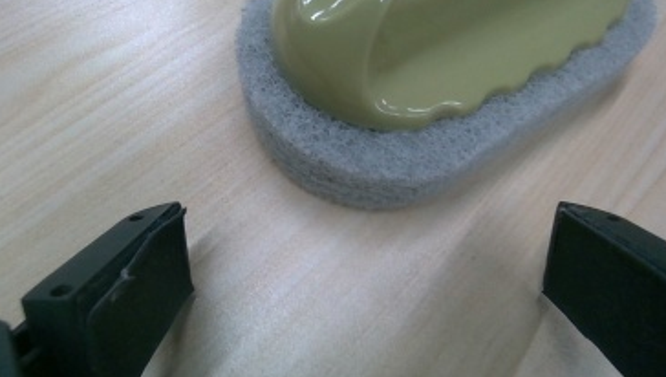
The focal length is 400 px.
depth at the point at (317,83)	3.7in.
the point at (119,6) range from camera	5.7in.
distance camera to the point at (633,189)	4.7in.
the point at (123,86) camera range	5.0in.
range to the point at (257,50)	4.3in.
